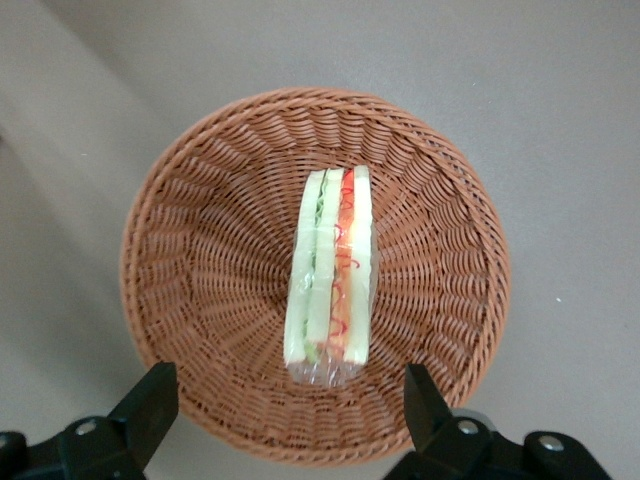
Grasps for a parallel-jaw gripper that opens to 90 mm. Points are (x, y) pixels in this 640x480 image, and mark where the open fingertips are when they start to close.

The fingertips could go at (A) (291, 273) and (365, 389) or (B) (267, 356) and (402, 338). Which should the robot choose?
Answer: B

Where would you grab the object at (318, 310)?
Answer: [[275, 335], [388, 322]]

